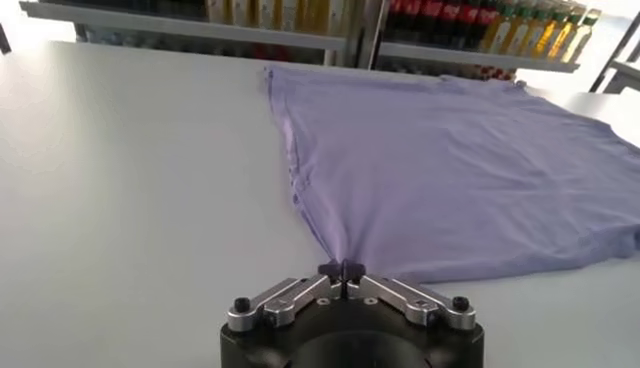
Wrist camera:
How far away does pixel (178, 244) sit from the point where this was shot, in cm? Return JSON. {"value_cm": 23.8}
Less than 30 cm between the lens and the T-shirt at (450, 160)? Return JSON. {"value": false}
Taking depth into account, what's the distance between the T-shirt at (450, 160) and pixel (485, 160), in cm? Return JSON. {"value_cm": 5.0}
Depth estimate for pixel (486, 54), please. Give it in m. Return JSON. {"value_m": 1.180}
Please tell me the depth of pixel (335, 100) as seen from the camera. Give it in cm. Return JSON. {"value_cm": 47.8}
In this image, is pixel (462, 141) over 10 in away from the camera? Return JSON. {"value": true}
